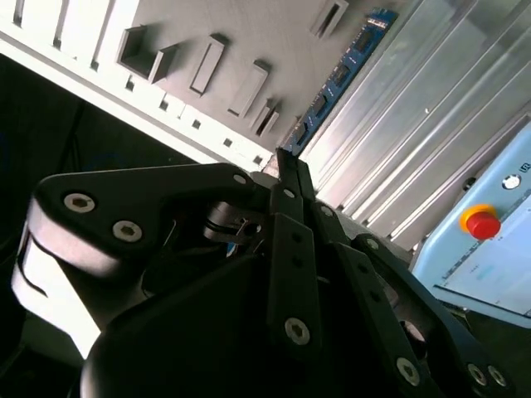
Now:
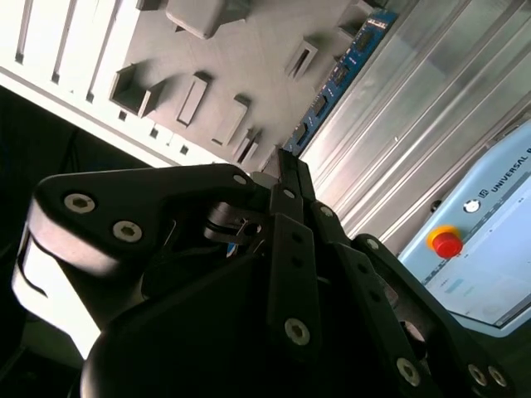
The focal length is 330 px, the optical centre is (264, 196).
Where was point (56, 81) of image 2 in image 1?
[57, 47]
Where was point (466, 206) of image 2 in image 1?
[505, 182]
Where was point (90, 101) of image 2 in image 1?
[95, 69]
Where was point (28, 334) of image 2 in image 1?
[28, 332]
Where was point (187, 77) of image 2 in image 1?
[203, 39]
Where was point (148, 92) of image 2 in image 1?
[160, 53]
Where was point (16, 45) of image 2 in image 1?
[14, 6]
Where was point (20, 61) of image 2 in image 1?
[18, 24]
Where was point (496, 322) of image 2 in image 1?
[527, 313]
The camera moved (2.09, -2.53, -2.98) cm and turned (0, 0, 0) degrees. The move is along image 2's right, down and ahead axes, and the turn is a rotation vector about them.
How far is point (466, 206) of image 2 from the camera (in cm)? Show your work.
Same point in image 1: (505, 182)
Lens distortion: small
With the camera's turn undone = (505, 182) rotated by (0, 0, 0) degrees = (505, 182)
Shift in x = 505 - 466 = 39 px
Pixels from centre = 505 - 264 = 241 px
Depth = (focal length · move right - pixels from centre · move ahead) / shift = (330 · 2.09 - 241 · (-2.98)) / 39 = (689.7 - (-718.18)) / 39 = 1407.88 / 39 = 36.1 cm
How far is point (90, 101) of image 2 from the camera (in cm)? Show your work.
Same point in image 1: (95, 69)
Lens distortion: small
With the camera's turn undone = (95, 69) rotated by (0, 0, 0) degrees = (95, 69)
Shift in y = 69 - 101 = -32 px
Pixels from centre = 69 - 196 = -127 px
Depth = (focal length · move down - pixels from centre · move ahead) / shift = (330 · (-2.53) - (-127) · (-2.98)) / (-32) = (-834.9 - 378.46) / (-32) = -1213.36 / (-32) = 37.9 cm
